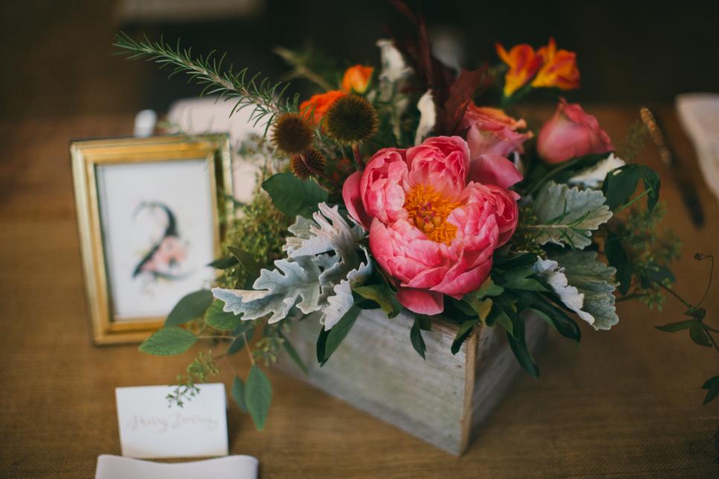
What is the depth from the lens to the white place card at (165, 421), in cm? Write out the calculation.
Edges: (118, 422), (227, 422)
Real span across the line of sight ≈ 12.1 cm
Span in pixels = 227 - 118 = 109 px
Focal length ≈ 640 px
Distance = focal length * real span / span in pixels = 640 * 12.1 / 109 = 71.0 cm
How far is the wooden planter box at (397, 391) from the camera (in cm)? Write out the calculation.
Edges: (294, 321), (488, 415)
Real span across the line of sight ≈ 23.9 cm
Span in pixels = sqrt((488 - 294)^2 + (415 - 321)^2) = 216 px
Distance = focal length * real span / span in pixels = 640 * 23.9 / 216 = 70.8 cm
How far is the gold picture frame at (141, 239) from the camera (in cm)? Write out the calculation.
Edges: (133, 137), (133, 343)
Real span across the line of sight ≈ 26.5 cm
Span in pixels = 343 - 137 = 206 px
Distance = focal length * real span / span in pixels = 640 * 26.5 / 206 = 82.3 cm
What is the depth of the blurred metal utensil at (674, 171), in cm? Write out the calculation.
Edges: (645, 107), (704, 225)
Real span across the line of sight ≈ 22.9 cm
Span in pixels = sqrt((704 - 645)^2 + (225 - 107)^2) = 132 px
Distance = focal length * real span / span in pixels = 640 * 22.9 / 132 = 111.0 cm
